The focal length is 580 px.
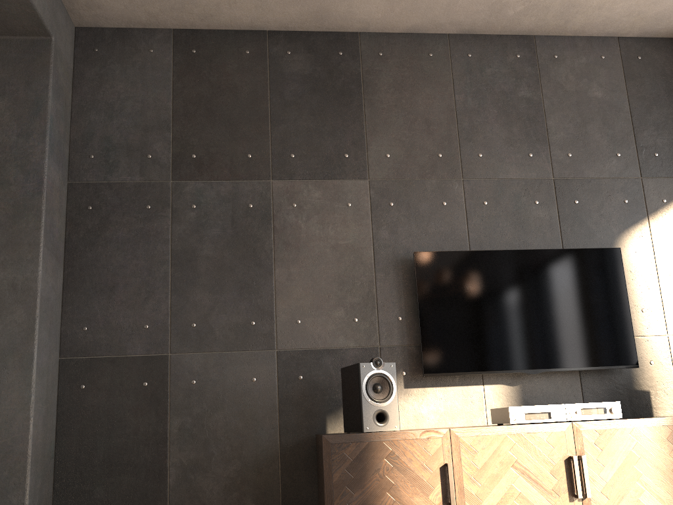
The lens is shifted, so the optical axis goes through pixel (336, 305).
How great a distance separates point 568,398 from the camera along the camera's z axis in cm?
335

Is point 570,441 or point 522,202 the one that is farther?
point 522,202

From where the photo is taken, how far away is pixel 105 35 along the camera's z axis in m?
3.55

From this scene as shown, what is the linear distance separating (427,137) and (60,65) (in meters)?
2.18

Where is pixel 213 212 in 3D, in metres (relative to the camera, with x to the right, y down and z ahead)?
(-0.72, -0.55, 3.38)

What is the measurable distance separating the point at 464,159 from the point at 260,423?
201cm

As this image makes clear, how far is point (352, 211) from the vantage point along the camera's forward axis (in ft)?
11.4

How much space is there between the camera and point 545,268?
11.2 ft

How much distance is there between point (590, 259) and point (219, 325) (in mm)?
2206

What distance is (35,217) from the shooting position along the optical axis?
2.98 metres

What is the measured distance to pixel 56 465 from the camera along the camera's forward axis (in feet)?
9.91

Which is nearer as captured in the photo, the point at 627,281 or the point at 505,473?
the point at 505,473

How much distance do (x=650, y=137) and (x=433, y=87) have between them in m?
1.45

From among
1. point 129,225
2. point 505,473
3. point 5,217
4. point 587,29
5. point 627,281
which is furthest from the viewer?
point 587,29

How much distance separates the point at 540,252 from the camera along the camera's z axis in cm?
343

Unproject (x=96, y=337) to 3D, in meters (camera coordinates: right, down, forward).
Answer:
(-1.31, 0.17, 3.17)

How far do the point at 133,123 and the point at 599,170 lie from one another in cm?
289

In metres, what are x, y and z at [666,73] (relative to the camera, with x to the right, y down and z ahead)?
(2.20, -1.55, 3.87)

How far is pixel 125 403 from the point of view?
312cm

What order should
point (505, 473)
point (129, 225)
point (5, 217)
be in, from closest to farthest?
point (505, 473)
point (5, 217)
point (129, 225)

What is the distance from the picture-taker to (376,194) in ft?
11.5

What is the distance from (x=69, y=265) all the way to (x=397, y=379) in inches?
76.5

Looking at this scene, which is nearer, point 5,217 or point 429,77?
point 5,217
